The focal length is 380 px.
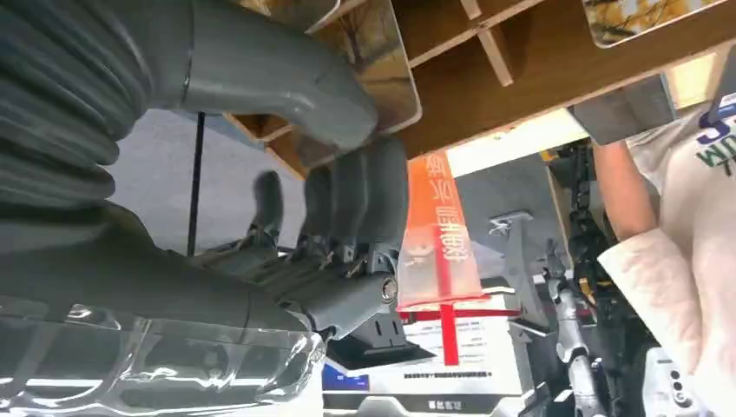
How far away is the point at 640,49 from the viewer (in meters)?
0.116

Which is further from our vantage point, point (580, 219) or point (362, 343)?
point (580, 219)

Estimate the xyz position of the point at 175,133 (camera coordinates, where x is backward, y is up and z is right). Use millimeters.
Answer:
(-1657, 350, -860)

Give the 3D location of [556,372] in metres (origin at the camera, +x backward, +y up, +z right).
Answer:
(-5.230, -2.253, 2.636)

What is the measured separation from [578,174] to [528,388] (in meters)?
4.538

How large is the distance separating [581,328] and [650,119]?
1482 mm

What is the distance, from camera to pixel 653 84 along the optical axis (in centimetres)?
33.6

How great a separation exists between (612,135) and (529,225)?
3202 mm

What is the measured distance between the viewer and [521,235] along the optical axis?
3350 mm

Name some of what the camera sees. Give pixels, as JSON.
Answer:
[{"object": "card", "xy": [385, 64]}]

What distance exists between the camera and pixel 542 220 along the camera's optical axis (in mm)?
3340

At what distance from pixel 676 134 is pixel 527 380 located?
5604 mm

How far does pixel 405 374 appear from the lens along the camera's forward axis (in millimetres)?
5658

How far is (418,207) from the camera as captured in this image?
372mm

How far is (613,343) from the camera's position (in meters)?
1.576

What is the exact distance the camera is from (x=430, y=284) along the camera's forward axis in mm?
348

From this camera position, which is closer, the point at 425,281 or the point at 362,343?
the point at 425,281

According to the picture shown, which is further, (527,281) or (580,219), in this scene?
(527,281)
